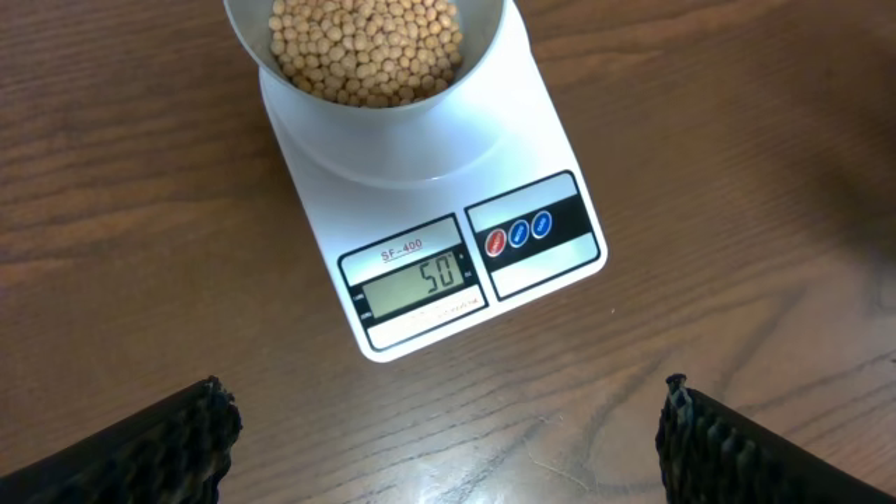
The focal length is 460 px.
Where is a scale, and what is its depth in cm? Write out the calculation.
Pixel: (552, 133)
Edge pixels: (295, 185), (544, 88)
Size in the image = sqrt((544 - 295)^2 + (185 - 88)^2) = 267 px
True size ≈ 15.0 cm
Depth = focal length * true size / size in the image = 460 * 15.0 / 267 = 25.8 cm
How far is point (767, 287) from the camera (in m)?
0.297
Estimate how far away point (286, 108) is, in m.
0.224
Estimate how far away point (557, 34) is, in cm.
29.4
